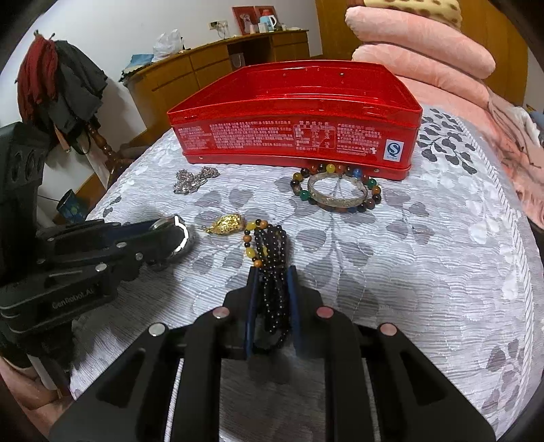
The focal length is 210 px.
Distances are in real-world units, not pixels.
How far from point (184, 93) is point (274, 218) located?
1.608 meters

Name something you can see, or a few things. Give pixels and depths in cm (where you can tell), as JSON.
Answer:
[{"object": "coat stand", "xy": [100, 139]}, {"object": "watch", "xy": [182, 238], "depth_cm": 14.2}]

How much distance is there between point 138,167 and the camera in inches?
10.17

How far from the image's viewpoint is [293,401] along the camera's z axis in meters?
0.079

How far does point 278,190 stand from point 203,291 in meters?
0.100

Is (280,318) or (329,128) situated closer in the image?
(280,318)

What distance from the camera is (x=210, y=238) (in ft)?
0.505

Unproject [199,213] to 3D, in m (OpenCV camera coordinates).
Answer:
(-0.064, -0.009, 0.173)

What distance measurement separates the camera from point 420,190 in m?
0.150

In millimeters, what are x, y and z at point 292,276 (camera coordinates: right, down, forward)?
(10, 28, 107)

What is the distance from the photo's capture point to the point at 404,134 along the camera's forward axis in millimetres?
126

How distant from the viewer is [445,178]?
15.2cm

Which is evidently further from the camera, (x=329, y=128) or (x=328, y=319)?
(x=329, y=128)

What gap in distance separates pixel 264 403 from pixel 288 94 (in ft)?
1.365

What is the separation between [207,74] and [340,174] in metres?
1.704

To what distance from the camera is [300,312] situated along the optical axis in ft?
0.258

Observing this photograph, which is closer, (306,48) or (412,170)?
(412,170)

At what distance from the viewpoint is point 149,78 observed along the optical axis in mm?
977
